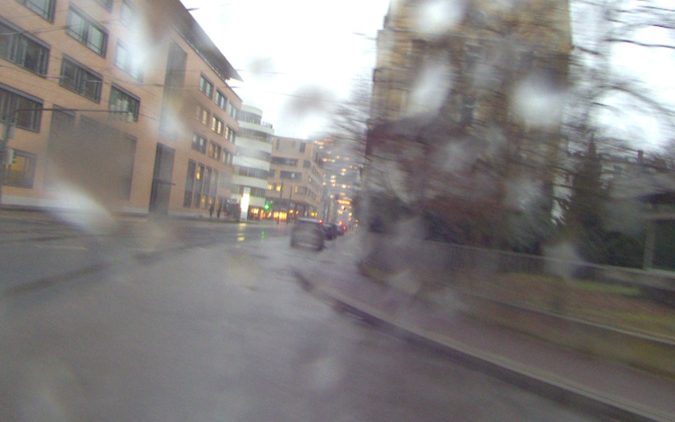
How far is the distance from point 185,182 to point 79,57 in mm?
27677

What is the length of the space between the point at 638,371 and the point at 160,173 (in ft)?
198

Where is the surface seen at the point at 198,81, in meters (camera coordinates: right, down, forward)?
(-16.94, -15.05, 67.01)

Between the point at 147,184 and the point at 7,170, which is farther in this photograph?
the point at 147,184

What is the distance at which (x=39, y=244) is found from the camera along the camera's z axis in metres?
13.6

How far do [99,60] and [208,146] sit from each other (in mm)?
31524

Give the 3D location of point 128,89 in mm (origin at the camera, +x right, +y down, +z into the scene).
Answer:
(-18296, -10155, 48099)

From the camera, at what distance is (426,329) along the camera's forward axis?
8.70 metres

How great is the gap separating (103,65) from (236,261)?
110 feet

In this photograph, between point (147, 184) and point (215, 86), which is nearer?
point (147, 184)

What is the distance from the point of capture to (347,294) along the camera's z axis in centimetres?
1137

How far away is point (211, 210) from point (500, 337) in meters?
73.4

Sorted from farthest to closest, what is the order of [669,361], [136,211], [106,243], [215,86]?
[215,86], [136,211], [106,243], [669,361]

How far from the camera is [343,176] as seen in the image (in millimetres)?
16796

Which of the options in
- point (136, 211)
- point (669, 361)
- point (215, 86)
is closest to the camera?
point (669, 361)

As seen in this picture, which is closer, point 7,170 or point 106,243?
point 106,243

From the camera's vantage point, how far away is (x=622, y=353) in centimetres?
789

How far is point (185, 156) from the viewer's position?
2581 inches

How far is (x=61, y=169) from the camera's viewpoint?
3962 centimetres

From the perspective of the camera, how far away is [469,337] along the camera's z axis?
845cm

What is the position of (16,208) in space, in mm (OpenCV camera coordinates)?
(-18138, -136, 30915)

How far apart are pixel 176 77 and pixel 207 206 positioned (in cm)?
2054

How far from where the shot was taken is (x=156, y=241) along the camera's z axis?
19.1 m
